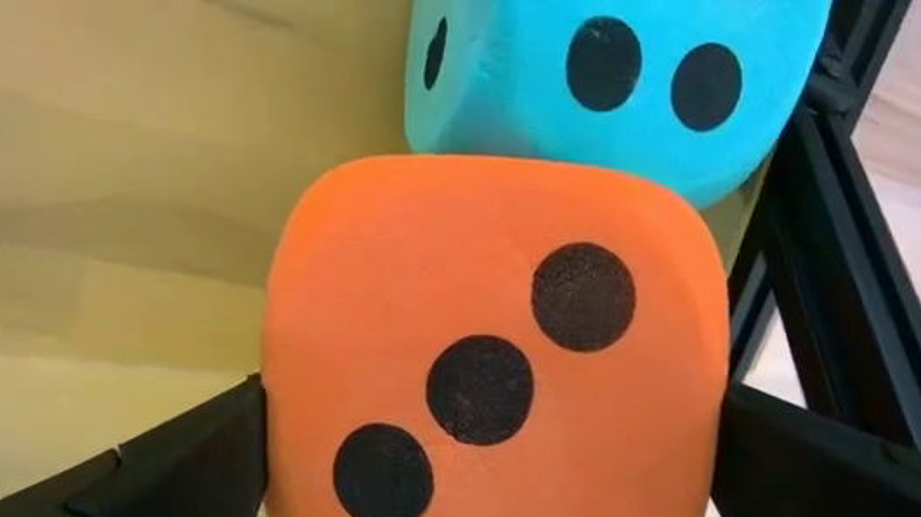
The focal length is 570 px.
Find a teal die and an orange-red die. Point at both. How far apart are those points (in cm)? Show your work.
Teal die: pixel (637, 80), depth ≈ 11.4 cm
Orange-red die: pixel (489, 373), depth ≈ 9.1 cm
Difference across the image ≈ 6.5 cm
Depth difference = 11.4 − 9.1 = 2.3 cm
Total distance = √(difference across the image² + depth difference²) = √(6.5² + 2.3²) = 6.9 cm
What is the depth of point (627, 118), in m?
0.116
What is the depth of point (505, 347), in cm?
9.1
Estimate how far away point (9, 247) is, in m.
0.169
